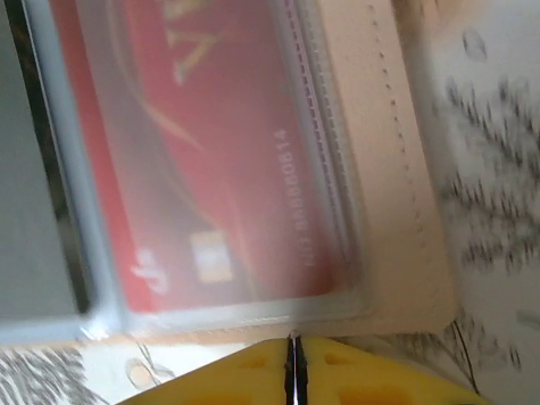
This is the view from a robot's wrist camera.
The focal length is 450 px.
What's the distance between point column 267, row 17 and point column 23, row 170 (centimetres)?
About 7.7 centimetres
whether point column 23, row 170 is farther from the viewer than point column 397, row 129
Yep
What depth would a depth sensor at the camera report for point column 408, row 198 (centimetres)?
About 8.3 centimetres
